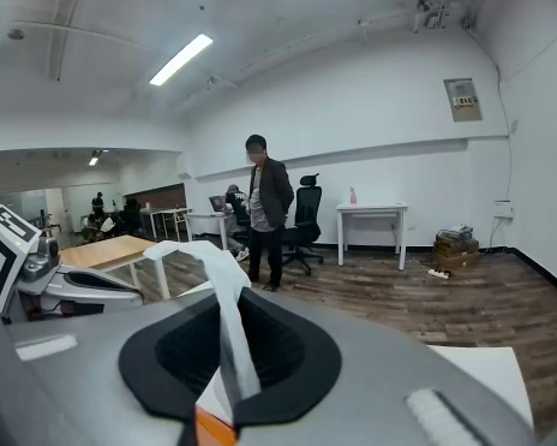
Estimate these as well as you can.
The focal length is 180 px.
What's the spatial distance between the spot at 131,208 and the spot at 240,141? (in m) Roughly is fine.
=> about 3.1 meters
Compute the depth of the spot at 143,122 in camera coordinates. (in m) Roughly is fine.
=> about 2.3 meters
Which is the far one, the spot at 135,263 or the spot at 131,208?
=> the spot at 131,208
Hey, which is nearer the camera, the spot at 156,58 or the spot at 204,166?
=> the spot at 156,58
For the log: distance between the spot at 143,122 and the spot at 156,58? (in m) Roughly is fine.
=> about 1.2 meters
